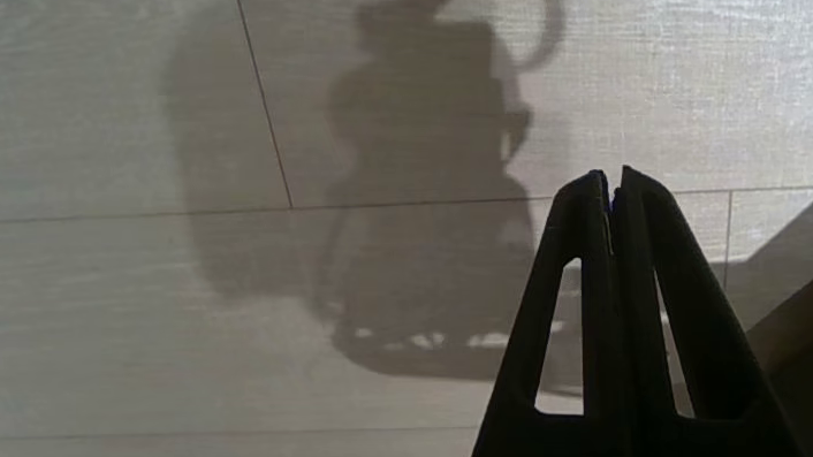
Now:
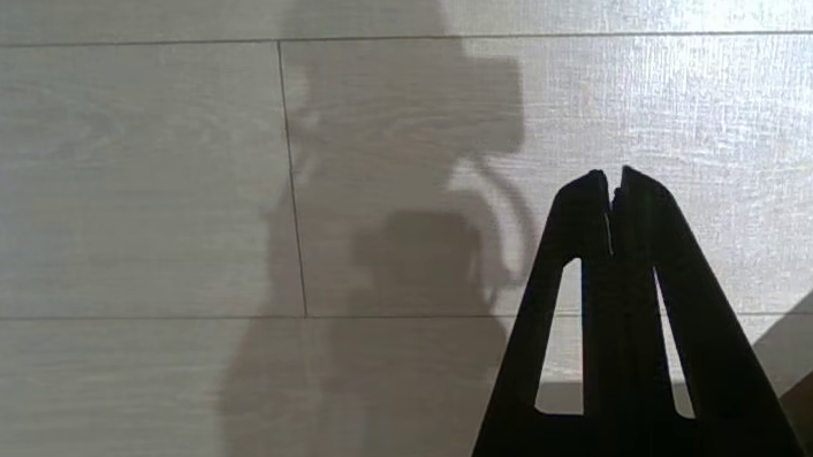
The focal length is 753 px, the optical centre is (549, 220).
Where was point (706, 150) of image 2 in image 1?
[746, 1]
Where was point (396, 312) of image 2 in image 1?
[391, 201]
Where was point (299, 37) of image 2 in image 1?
out of view
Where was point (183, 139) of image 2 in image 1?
[117, 15]
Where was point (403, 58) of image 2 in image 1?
out of view
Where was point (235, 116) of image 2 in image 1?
out of view
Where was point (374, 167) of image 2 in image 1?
[347, 38]
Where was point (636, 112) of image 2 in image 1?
out of view
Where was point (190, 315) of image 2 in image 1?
[164, 213]
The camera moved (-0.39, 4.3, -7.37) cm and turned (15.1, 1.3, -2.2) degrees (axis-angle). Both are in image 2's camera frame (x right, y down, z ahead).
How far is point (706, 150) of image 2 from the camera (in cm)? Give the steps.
Match in image 1: (746, 1)
Lens distortion: small
Corrected for the turn = (746, 1) rotated by (-15.1, -1.3, 2.2) degrees = (725, 213)
Shift in y = 213 - 150 = 63 px
Pixels from centre = 213 - 220 = -7 px
Depth = (focal length · move down - pixels from centre · move ahead) / shift = (753 · 4.3 - (-7) · (-7.37)) / 63 = (3237.9 - 51.59) / 63 = 3186.31 / 63 = 50.6 cm
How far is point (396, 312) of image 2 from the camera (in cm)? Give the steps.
Match in image 1: (391, 201)
Lens distortion: small
Corrected for the turn = (391, 201) rotated by (-15.1, -1.3, 2.2) degrees = (365, 397)
Shift in y = 397 - 312 = 85 px
Pixels from centre = 397 - 220 = 177 px
Depth = (focal length · move down - pixels from centre · move ahead) / shift = (753 · 4.3 - 177 · (-7.37)) / 85 = (3237.9 - (-1304.49)) / 85 = 4542.39 / 85 = 53.4 cm
